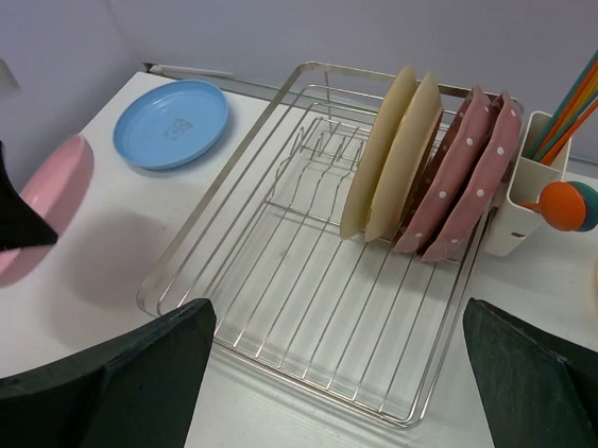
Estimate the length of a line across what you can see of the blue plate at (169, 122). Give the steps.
True size ≈ 19.7 cm
Edges: (118, 152), (225, 98)
Size in pixels = √((225 − 118)² + (152 − 98)²) = 120 px
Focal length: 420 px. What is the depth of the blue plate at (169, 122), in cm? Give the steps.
Depth = focal length × true size / size in pixels = 420 × 19.7 / 120 = 69.0 cm
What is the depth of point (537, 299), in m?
0.48
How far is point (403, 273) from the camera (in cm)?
51.4
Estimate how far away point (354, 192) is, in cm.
39.9
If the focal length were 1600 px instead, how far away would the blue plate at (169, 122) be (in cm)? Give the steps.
Depth = focal length × true size / size in pixels = 1600 × 19.7 / 120 = 262.7 cm
